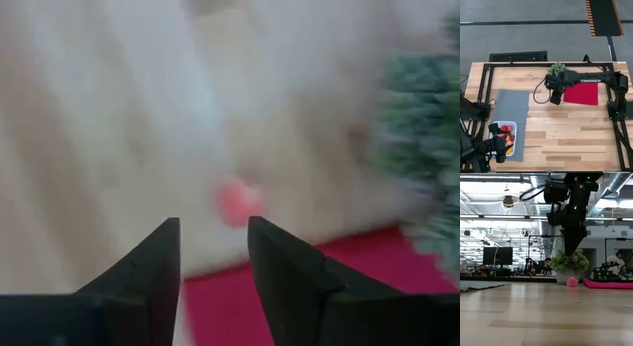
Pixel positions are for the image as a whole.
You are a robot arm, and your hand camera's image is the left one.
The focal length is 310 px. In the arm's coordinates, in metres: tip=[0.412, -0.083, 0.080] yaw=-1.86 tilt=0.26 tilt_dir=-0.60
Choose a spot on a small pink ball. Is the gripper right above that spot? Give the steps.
Small pink ball: pixel (239, 201)
Spot straight below the gripper: (189, 188)
Error right in the image ≈ 0.032 m
Error up in the image ≈ -0.009 m
Image right, in the arm's axes = (cos(yaw), sin(yaw)) = (cos(-1.86), sin(-1.86)) = (-0.285, -0.958)
Image up, in the arm's axes = (-sin(yaw), cos(yaw)) = (0.958, -0.285)
Move = error right × image right + error up × image up = 0.032 × (-0.285, -0.958) + (-0.009) × (0.958, -0.285) = (-0.018, -0.028) m
Goal = tip + move = (0.412, -0.083) + (-0.018, -0.028) = (0.394, -0.111) m
Distance to move = √((-0.018)² + (-0.028)²) = 0.033 m
Lined up (within 0.02 m)? 0.033 ≥ 0.02, so no
